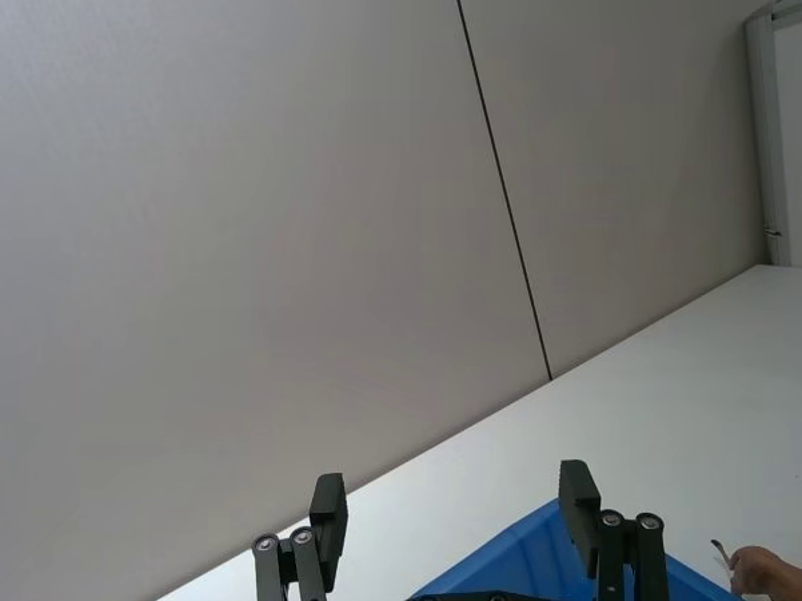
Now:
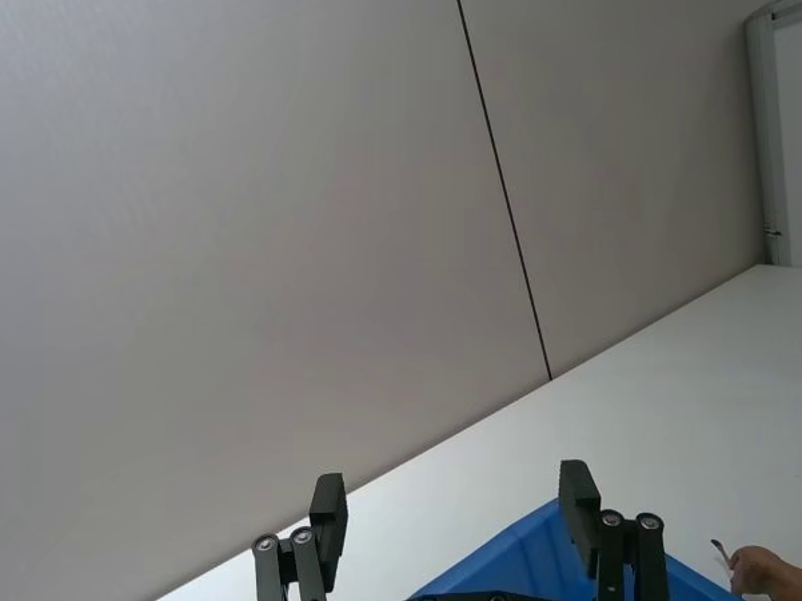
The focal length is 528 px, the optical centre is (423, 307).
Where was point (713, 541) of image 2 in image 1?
[713, 541]
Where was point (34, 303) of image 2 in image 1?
[35, 304]
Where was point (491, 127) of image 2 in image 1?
[492, 127]
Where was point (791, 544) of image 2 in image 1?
[791, 544]
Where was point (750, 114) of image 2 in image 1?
[750, 114]
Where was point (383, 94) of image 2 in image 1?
[384, 94]
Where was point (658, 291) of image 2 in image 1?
[658, 291]
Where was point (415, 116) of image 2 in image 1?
[416, 117]
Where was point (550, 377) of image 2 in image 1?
[550, 377]
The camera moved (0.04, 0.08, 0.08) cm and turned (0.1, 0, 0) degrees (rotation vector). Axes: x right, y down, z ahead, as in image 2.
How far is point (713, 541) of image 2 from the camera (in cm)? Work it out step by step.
In image 1: (713, 541)
Lens distortion: small
With the camera's turn undone = (713, 541) rotated by (-0.1, 0, 0) degrees = (713, 542)
Disparity in y = 542 - 541 = 1 px, too small to triangulate
Depth ≈ 37.2 cm
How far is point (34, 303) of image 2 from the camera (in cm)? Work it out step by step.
In image 1: (35, 304)
Lens distortion: small
With the camera's turn undone = (35, 304) rotated by (-0.1, 0, 0) degrees = (35, 305)
Disparity in y = 305 - 303 = 2 px, too small to triangulate
Depth ≈ 41.3 cm
